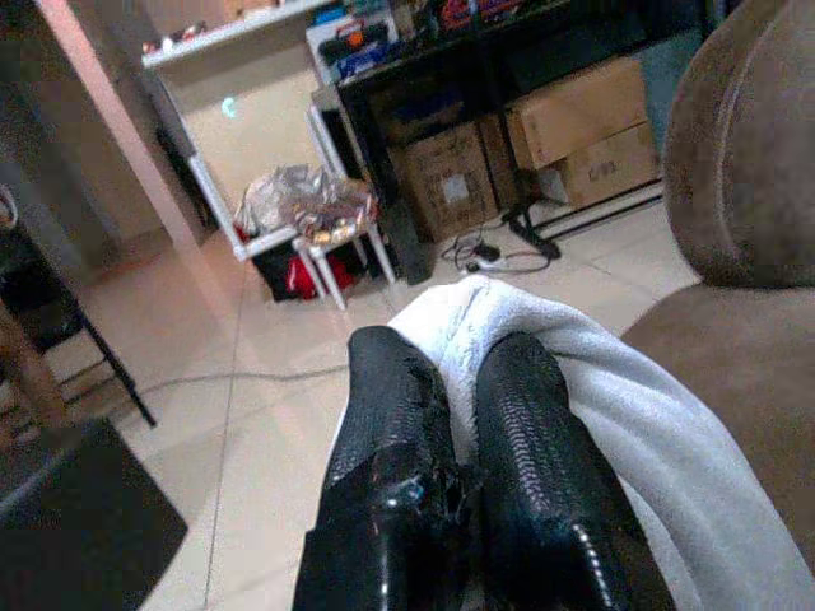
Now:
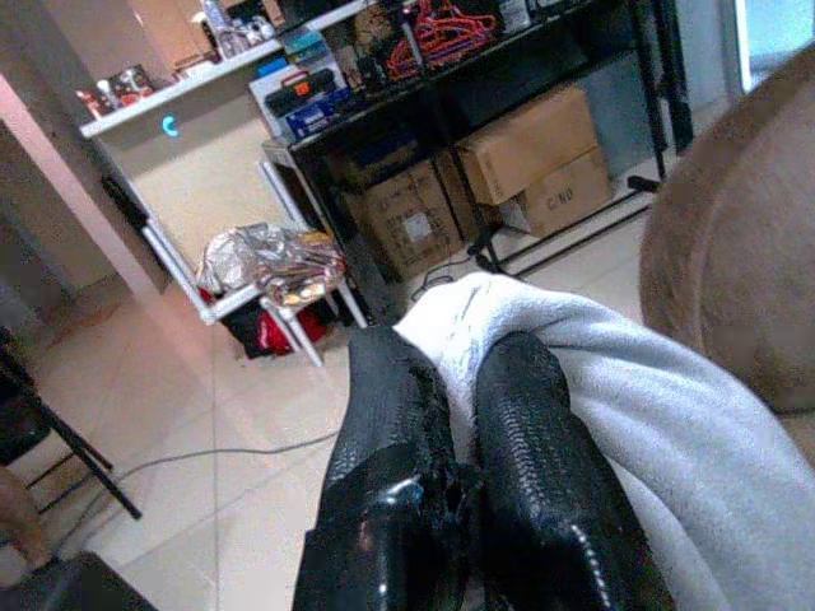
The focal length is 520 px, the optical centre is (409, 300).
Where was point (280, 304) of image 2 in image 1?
[311, 242]
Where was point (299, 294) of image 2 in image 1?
[331, 233]
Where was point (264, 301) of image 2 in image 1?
[296, 241]
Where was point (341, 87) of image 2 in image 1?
[395, 41]
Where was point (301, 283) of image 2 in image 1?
[333, 222]
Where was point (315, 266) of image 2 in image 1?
[349, 208]
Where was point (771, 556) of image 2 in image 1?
moved
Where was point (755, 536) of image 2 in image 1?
moved
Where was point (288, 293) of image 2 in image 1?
[320, 230]
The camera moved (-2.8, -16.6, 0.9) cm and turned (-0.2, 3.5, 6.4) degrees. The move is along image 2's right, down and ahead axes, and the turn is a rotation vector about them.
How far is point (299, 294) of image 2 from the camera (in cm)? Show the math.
Match in image 1: (331, 233)
Lens distortion: small
Corrected for the turn = (331, 233) rotated by (0.2, -3.5, -6.4) degrees = (291, 241)
Parallax in y = 241 - 294 = -53 px
Pixels from centre = 241 - 300 = -59 px
Depth = (focal length × move down - pixels from centre × move ahead) / parallax = (520 × (-16.6) - (-59) × 0.9) / (-53) = (-8632 - (-53.1)) / (-53) = -8578.9 / (-53) = 161.9 cm
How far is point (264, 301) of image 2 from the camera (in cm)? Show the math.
Match in image 1: (296, 241)
Lens distortion: small
Corrected for the turn = (296, 241) rotated by (0.2, -3.5, -6.4) degrees = (256, 253)
Parallax in y = 253 - 301 = -48 px
Pixels from centre = 253 - 300 = -47 px
Depth = (focal length × move down - pixels from centre × move ahead) / parallax = (520 × (-16.6) - (-47) × 0.9) / (-48) = (-8632 - (-42.3)) / (-48) = -8589.7 / (-48) = 179.0 cm
